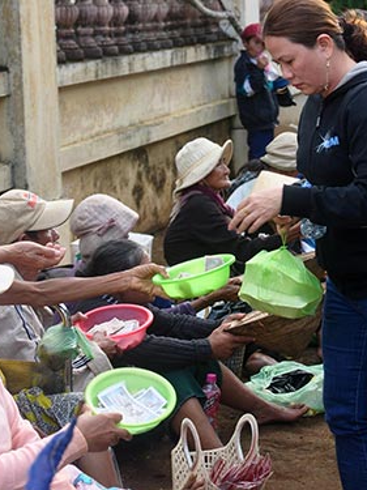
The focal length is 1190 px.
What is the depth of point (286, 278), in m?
4.836
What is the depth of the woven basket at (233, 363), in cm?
620.3
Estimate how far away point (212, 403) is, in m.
5.555
